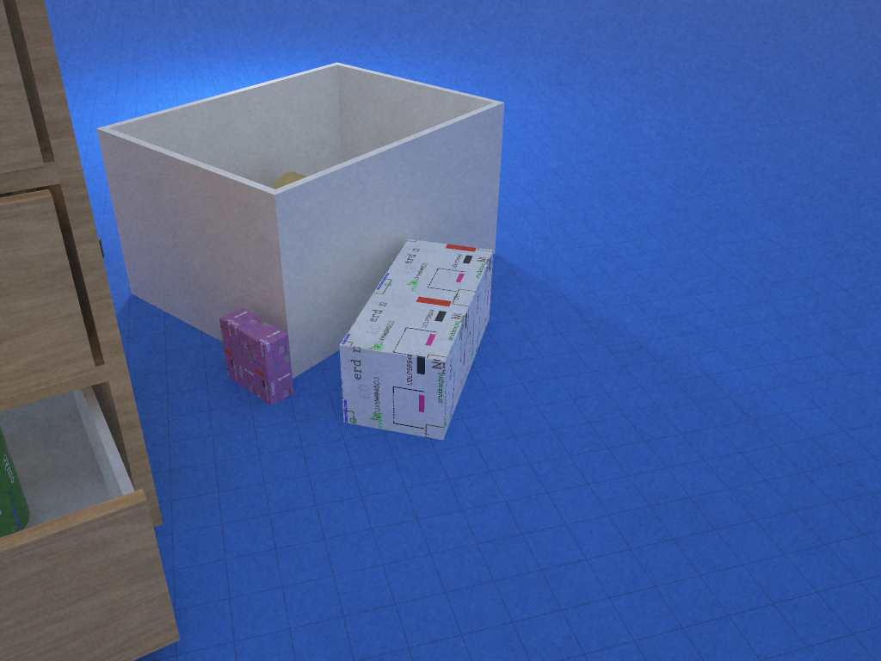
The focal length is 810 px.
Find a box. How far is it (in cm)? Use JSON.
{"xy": [257, 355], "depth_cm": 83.9}
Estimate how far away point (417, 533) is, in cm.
71.5
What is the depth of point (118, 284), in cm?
107.6
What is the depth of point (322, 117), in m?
1.21
